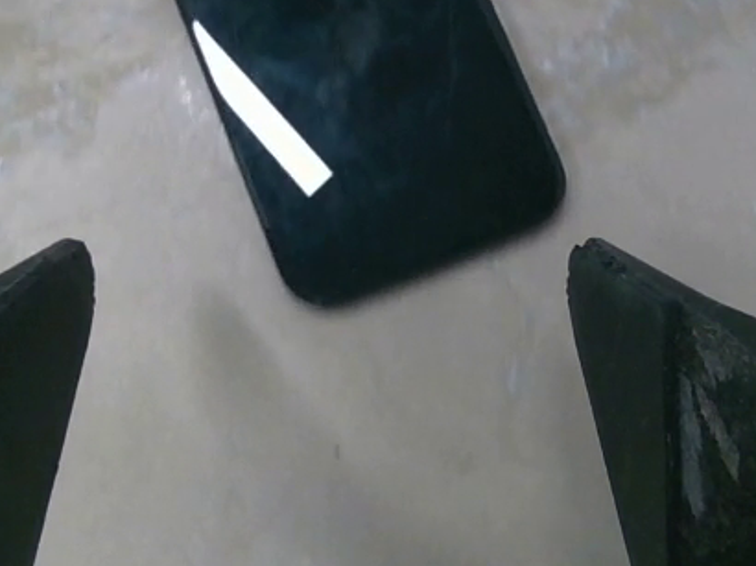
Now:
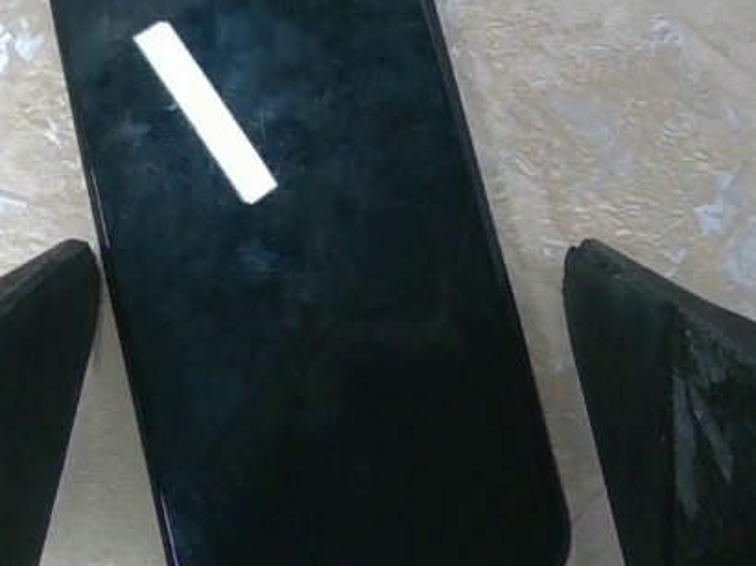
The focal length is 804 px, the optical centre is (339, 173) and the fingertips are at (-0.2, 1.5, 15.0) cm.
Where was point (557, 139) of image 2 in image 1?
out of view
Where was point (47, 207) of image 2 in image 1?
[147, 14]
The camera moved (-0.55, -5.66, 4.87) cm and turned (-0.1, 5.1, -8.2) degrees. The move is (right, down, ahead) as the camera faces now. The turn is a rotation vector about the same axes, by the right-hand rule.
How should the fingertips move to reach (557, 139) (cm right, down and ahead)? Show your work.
In image 1: out of view, so can't triangulate
Depth by eye ≈ 15.7 cm
Right of the camera = (x - centre x) · depth / focal length = (557 - 339) · 15.7 / 804 = 4.3 cm
Down from the camera = (y - centre y) · depth / focal length = (139 - 173) · 15.7 / 804 = -0.7 cm
Offset = (right, down, depth) - fingertips = (4.3, -0.7, 15.7) - (-0.2, 1.5, 15.0) = (4.5, -2.2, 0.7) cm
Is that point where the fingertips would close? no
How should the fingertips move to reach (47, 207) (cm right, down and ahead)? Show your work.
In image 1: (147, 14)
Lens distortion: small
With the camera's turn undone = (147, 14) rotated by (0.1, -5.1, 8.2) degrees = (95, -23)
Parallax in y = -23 - 207 = -230 px
Pixels from centre = -23 - 173 = -196 px
Depth = (focal length · move down - pixels from centre · move ahead) / parallax = (804 · (-5.66) - (-196) · 4.87) / (-230) = (-4550.64 - (-954.52)) / (-230) = -3596.12 / (-230) = 15.6 cm
Right of the camera = (x - centre x) · depth / focal length = (47 - 339) · 15.6 / 804 = -5.7 cm
Down from the camera = (y - centre y) · depth / focal length = (207 - 173) · 15.6 / 804 = 0.7 cm
Offset = (right, down, depth) - fingertips = (-5.7, 0.7, 15.6) - (-0.2, 1.5, 15.0) = (-5.5, -0.8, 0.6) cm
Is that point where the fingertips would close? no
